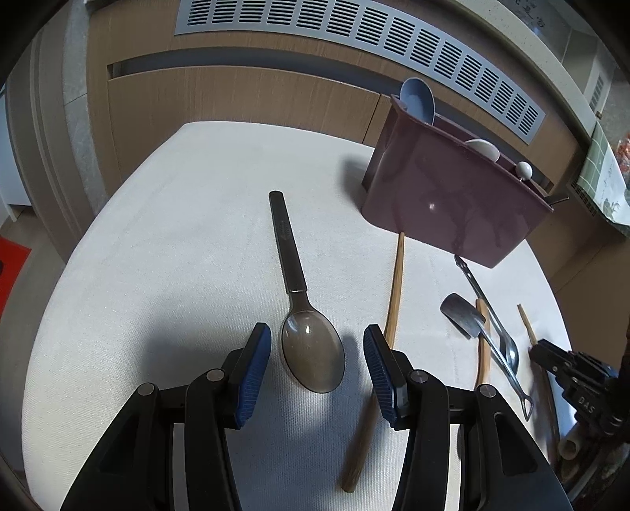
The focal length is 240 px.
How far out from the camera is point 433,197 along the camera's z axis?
177mm

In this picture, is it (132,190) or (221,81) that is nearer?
(132,190)

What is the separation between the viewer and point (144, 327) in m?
0.11

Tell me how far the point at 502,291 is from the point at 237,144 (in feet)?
1.14

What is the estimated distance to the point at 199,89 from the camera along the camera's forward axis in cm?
24.6

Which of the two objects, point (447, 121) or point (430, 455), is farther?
point (447, 121)

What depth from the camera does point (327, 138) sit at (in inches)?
12.12

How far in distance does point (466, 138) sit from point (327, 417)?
0.27 m

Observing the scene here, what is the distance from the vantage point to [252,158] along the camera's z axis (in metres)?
0.24

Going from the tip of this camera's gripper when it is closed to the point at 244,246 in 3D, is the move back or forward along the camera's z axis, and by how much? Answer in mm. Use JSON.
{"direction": "forward", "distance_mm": 33}

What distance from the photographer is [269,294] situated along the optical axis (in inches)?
5.73

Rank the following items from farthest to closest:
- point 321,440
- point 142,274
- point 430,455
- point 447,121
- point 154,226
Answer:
1. point 447,121
2. point 154,226
3. point 142,274
4. point 321,440
5. point 430,455

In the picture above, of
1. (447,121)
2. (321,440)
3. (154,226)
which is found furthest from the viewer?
(447,121)

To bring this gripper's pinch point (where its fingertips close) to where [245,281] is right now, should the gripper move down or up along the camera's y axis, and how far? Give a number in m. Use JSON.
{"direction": "up", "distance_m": 0.025}

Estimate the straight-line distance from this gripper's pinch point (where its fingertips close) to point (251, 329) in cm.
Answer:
3.6

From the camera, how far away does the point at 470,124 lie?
0.28 metres

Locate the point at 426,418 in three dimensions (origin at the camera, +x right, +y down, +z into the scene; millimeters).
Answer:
(32, 45, 55)

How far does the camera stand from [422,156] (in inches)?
5.98

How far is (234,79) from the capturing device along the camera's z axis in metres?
0.24

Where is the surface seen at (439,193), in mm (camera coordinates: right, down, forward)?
(100, -59, 173)

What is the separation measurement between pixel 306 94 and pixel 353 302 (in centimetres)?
28.0

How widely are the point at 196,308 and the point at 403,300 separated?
0.14m

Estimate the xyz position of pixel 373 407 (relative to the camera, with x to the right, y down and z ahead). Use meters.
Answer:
(0.032, 0.079, 0.116)

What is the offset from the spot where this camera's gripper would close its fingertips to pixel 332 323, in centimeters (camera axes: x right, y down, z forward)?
(1.0, 0.0, 1.3)

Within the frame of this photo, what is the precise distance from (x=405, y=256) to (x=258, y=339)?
14.5cm

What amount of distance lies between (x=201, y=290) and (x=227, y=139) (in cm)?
21.4
